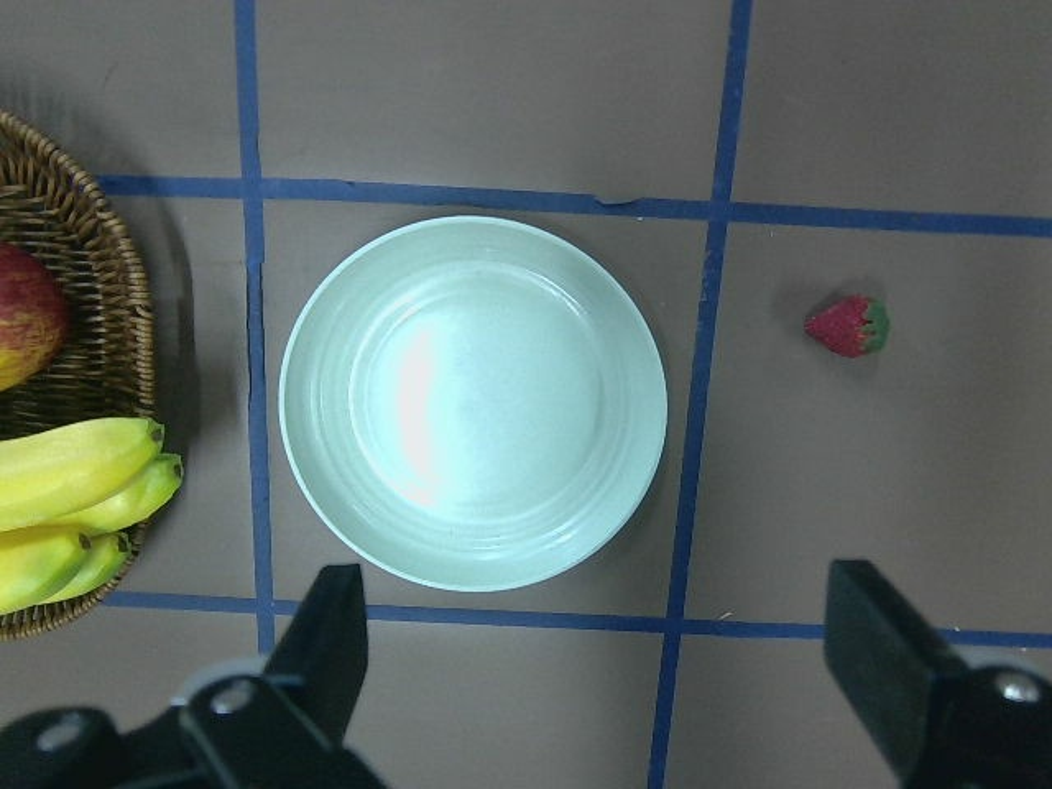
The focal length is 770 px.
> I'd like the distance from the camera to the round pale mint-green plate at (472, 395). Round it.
Estimated at 41 cm.
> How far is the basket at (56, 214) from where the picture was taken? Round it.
Looks like 38 cm.
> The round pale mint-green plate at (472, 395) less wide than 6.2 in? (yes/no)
no
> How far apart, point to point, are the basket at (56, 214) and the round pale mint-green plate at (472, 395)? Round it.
Straight line: 23 cm.
